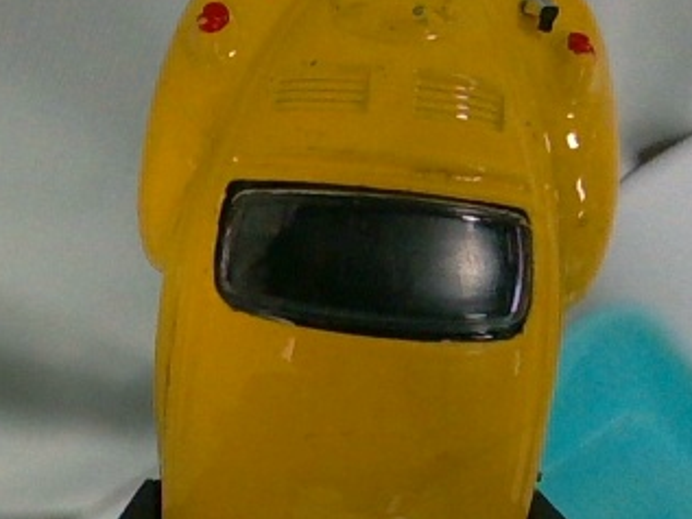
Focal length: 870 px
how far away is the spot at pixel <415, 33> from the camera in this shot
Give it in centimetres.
Approximately 7.9 cm
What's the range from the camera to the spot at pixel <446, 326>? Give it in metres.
Approximately 0.073 m
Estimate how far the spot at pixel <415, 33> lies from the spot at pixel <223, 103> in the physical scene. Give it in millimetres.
Approximately 18 mm
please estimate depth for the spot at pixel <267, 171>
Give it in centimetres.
Approximately 7.4 cm
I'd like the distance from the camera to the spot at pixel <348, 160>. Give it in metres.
Approximately 0.074 m
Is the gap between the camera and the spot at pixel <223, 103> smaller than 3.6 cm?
Nope
